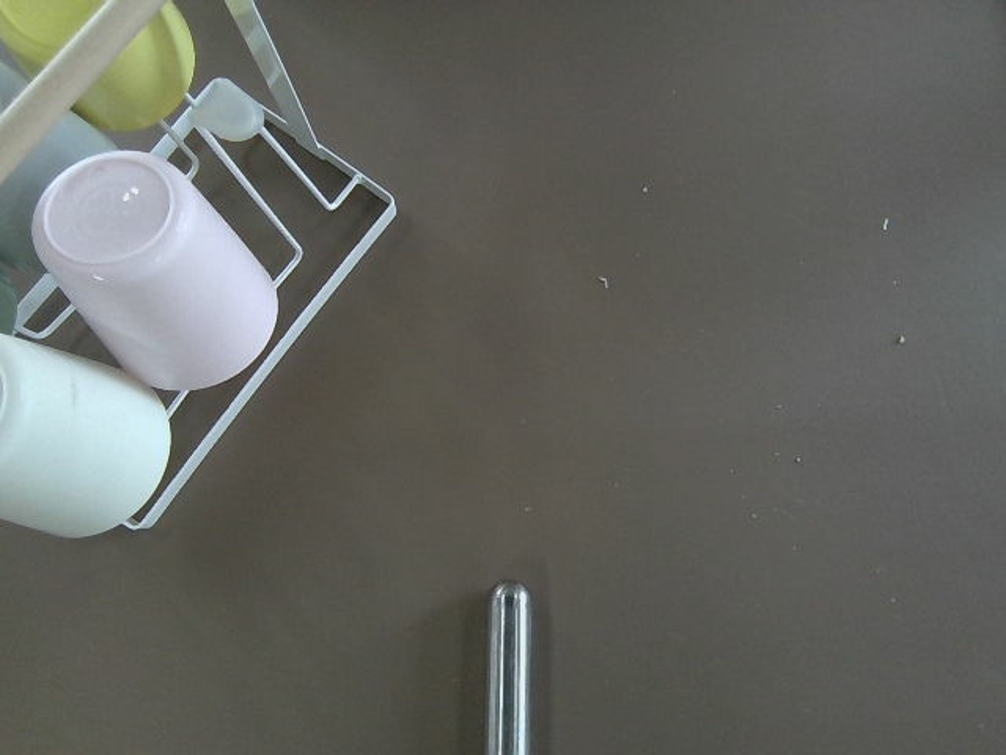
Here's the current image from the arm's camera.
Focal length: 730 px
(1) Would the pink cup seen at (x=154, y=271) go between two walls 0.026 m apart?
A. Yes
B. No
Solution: B
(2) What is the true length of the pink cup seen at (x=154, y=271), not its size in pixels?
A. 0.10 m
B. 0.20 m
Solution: A
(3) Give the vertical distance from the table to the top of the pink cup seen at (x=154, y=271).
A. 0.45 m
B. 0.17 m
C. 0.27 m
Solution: B
